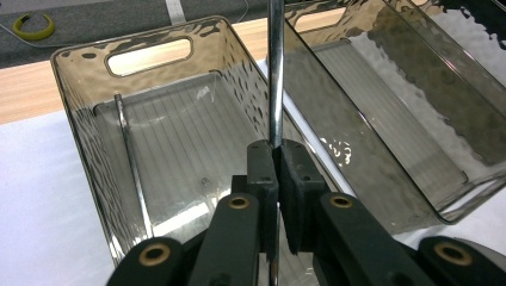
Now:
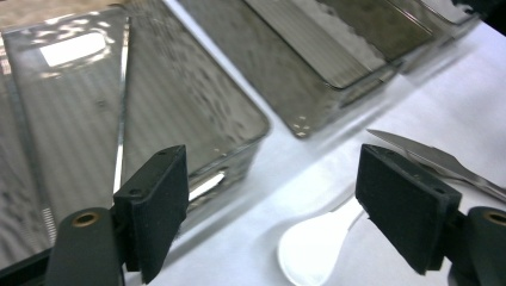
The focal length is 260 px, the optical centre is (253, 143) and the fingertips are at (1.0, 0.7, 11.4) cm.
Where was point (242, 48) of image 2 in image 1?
[338, 138]
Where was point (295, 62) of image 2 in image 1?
[402, 180]
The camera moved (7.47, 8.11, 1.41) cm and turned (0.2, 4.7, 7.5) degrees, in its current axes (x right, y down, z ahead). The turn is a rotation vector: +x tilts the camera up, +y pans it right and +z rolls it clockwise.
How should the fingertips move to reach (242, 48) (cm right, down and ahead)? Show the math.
Same point in image 1: (338, 138)
Lens distortion: small
Corrected for the turn = (338, 138) rotated by (-0.2, -4.7, -7.5) degrees = (314, 130)
Shift in y = 130 - 48 = 82 px
Pixels from centre = 130 - 143 = -13 px
Depth = (focal length × move down - pixels from centre × move ahead) / shift = (260 × 8.11 - (-13) × 1.41) / 82 = (2108.6 - (-18.33)) / 82 = 2126.93 / 82 = 25.9 cm
Right of the camera = (x - centre x) × depth / focal length = (242 - 253) × 25.9 / 260 = -1.1 cm
Down from the camera = (y - centre y) × depth / focal length = (48 - 143) × 25.9 / 260 = -9.5 cm
From the fingertips = (right, down, depth) - fingertips = (-1.1, -9.5, 25.9) - (1.0, 0.7, 11.4) = (-2.1, -10.2, 14.5) cm
Between the fingers? no
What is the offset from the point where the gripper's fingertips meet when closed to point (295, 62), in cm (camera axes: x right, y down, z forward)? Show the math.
Same point in image 1: (402, 180)
Lens distortion: small
Corrected for the turn = (402, 180) rotated by (-0.2, -4.7, -7.5) degrees = (378, 162)
Shift in y = 162 - 62 = 100 px
Pixels from centre = 162 - 143 = 19 px
Depth = (focal length × move down - pixels from centre × move ahead) / shift = (260 × 8.11 - 19 × 1.41) / 100 = (2108.6 - 26.79) / 100 = 2081.81 / 100 = 20.8 cm
Right of the camera = (x - centre x) × depth / focal length = (295 - 253) × 20.8 / 260 = 3.4 cm
Down from the camera = (y - centre y) × depth / focal length = (62 - 143) × 20.8 / 260 = -6.5 cm
From the fingertips = (right, down, depth) - fingertips = (3.4, -6.5, 20.8) - (1.0, 0.7, 11.4) = (2.4, -7.2, 9.4) cm
Between the fingers? no
